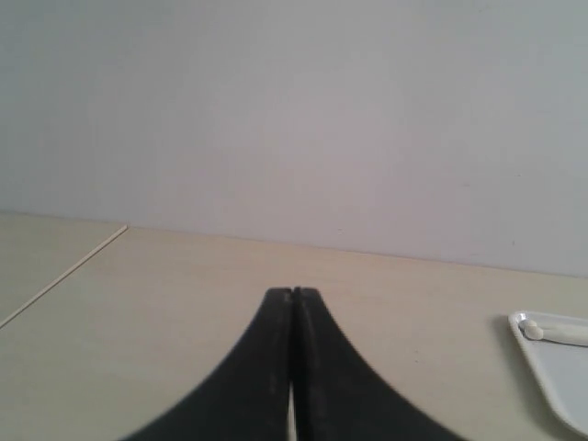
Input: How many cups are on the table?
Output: There are no cups on the table.
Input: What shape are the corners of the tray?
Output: Rounded
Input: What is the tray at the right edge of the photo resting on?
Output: The tray is resting on the tan tabletop.
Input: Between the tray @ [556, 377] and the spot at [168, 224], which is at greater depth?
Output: the spot at [168, 224]
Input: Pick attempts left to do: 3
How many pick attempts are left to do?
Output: 3 pick attempts
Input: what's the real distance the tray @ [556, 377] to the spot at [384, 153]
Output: approximately 13.1 in
